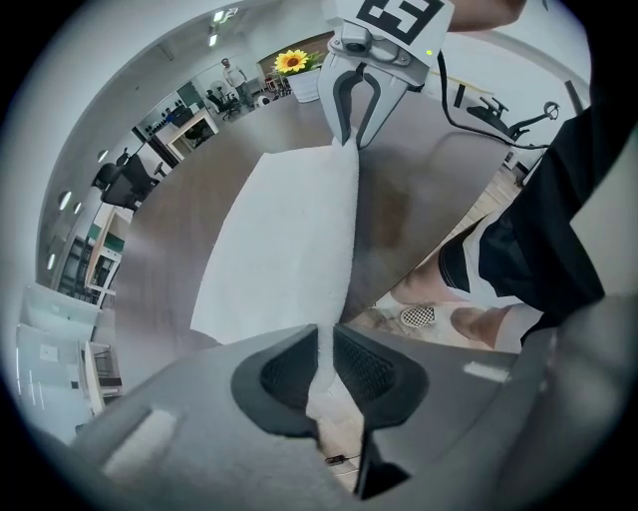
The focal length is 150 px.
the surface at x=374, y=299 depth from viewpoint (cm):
12.5
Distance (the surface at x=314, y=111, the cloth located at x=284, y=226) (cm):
38.0
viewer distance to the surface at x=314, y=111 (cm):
31.4
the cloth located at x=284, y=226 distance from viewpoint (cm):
15.9
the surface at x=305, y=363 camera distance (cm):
8.1
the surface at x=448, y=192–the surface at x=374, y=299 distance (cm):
16.7
